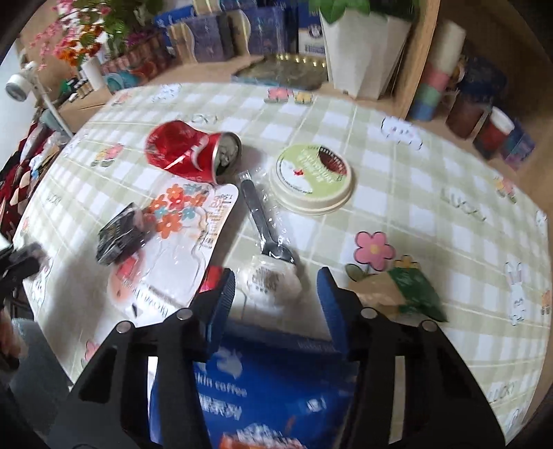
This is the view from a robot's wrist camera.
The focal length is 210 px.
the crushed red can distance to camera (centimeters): 17.4
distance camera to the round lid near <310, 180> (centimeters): 19.9
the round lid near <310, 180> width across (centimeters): 8.1
